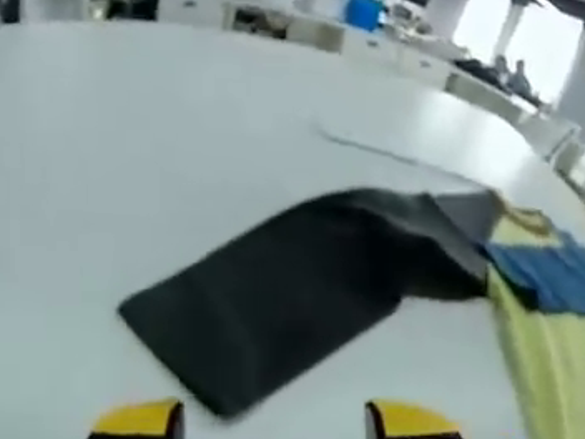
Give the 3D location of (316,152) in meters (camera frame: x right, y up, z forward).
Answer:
(0.026, 0.071, 0.369)

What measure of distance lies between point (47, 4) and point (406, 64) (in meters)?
2.433

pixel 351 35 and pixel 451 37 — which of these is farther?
pixel 451 37

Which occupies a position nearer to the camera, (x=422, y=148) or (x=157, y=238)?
(x=157, y=238)

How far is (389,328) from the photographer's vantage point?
207 mm

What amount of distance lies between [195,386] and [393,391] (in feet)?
0.346

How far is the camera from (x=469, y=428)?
0.161m

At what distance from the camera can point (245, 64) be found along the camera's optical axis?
584 mm

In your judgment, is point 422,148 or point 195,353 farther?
point 422,148

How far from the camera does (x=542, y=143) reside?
6.706 ft

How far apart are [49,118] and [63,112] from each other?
2.2 cm

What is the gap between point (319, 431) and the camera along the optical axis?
0.473ft

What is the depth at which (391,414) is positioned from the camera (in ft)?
0.295

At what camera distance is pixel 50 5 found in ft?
5.325

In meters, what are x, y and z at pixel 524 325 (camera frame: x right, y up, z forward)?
(0.197, -0.082, 0.241)

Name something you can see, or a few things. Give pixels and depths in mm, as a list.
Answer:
- dark sleeve (283,288): 209 mm

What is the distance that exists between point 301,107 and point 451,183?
221 millimetres

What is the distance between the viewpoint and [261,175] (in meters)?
0.303
